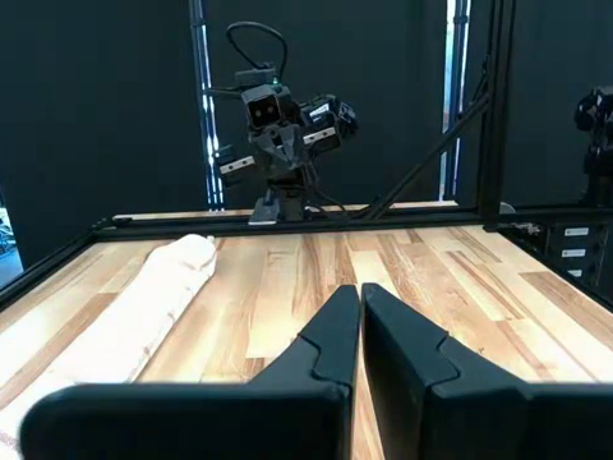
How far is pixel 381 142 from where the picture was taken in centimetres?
135.0

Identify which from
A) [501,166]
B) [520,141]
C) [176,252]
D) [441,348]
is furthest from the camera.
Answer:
[520,141]

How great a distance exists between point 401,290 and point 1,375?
0.439 metres

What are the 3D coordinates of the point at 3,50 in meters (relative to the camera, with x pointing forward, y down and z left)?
(1.245, -0.525, 0.886)

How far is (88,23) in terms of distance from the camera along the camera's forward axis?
1.234 metres

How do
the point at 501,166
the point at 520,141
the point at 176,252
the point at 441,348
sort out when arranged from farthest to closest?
the point at 520,141 > the point at 501,166 > the point at 176,252 > the point at 441,348

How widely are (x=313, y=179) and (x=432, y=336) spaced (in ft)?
2.236

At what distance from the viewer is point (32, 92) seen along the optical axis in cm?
128.2

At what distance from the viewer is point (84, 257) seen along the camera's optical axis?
2.312 feet

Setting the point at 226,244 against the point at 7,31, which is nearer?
the point at 226,244

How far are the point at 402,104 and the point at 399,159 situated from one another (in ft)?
0.577

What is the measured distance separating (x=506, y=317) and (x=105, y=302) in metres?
0.492

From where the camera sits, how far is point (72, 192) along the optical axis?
1378mm

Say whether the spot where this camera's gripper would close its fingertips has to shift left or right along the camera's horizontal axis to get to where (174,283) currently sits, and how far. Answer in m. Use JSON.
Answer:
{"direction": "left", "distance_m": 0.180}

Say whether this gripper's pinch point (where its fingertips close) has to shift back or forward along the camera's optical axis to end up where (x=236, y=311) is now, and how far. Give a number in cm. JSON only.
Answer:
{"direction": "forward", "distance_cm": 39.5}

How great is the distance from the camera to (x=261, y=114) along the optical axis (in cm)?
59.5

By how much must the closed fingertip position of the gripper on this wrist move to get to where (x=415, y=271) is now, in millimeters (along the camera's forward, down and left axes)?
(478, 40, -142)

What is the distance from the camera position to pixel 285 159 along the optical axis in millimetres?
544

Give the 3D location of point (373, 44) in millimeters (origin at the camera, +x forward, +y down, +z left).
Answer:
(1263, -571, -207)

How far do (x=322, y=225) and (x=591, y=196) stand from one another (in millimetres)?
520

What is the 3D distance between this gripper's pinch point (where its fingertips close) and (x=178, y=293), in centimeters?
44.0

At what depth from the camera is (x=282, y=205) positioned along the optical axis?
0.772 meters

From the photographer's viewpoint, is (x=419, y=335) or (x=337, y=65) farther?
(x=337, y=65)

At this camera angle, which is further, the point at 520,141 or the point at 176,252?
the point at 520,141

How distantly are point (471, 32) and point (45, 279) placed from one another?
1275mm

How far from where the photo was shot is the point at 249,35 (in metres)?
1.268

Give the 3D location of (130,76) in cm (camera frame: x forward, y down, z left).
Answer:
(128.2, -46.9, 53.3)
